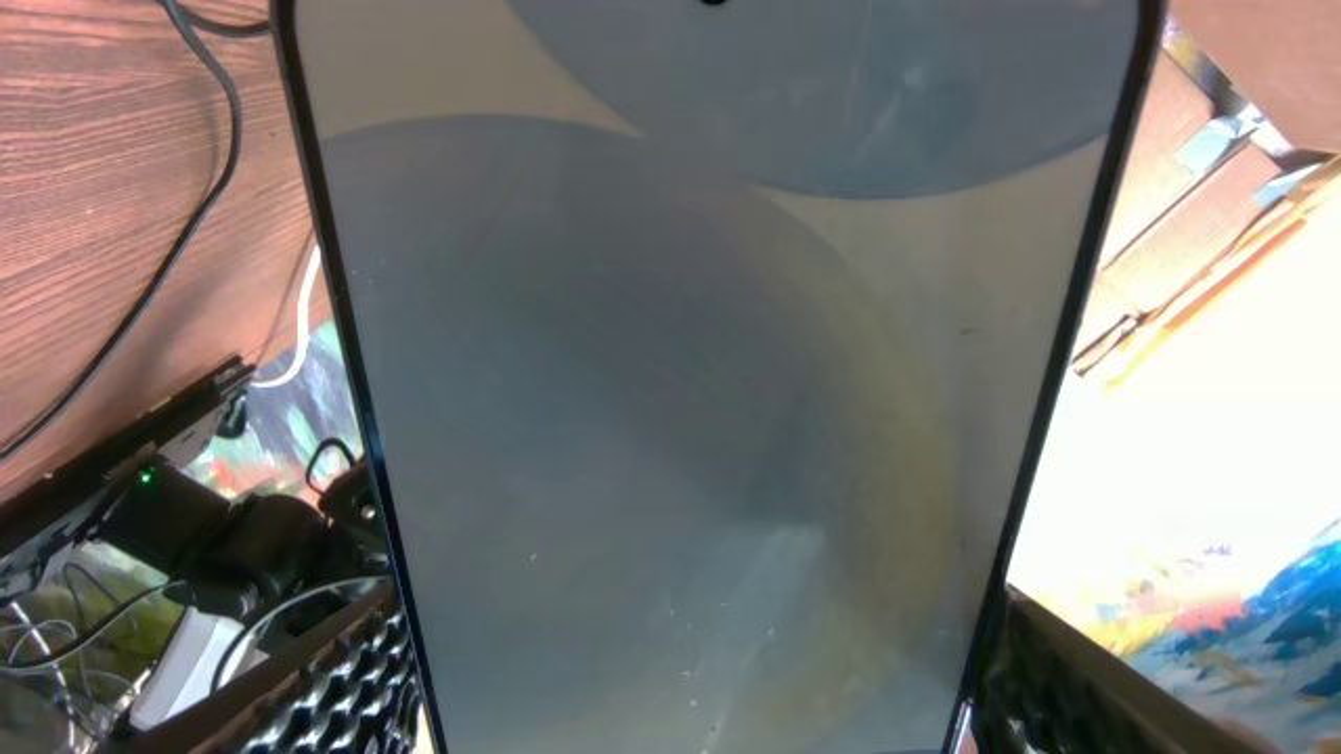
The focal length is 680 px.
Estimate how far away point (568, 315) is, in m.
0.074
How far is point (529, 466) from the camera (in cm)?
8.1
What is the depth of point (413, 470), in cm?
8.2
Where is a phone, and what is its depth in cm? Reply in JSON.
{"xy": [709, 220], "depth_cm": 7.0}
